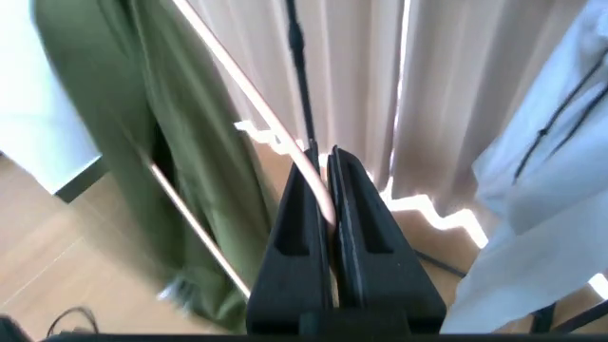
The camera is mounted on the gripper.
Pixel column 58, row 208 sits 1517 millimeters from the camera.
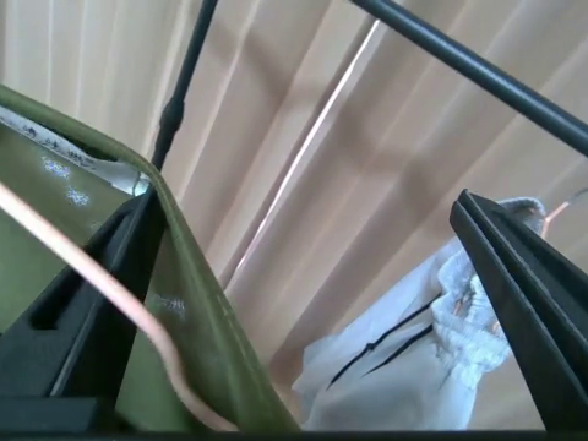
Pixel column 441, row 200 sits 677 millimeters from the camera.
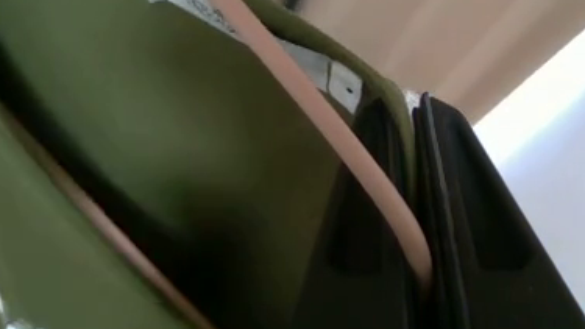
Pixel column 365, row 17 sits 981 millimeters from the camera.
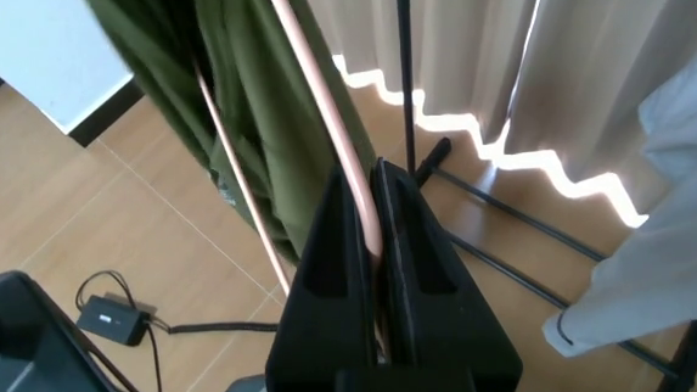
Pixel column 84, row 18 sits 1381 millimeters from the camera.
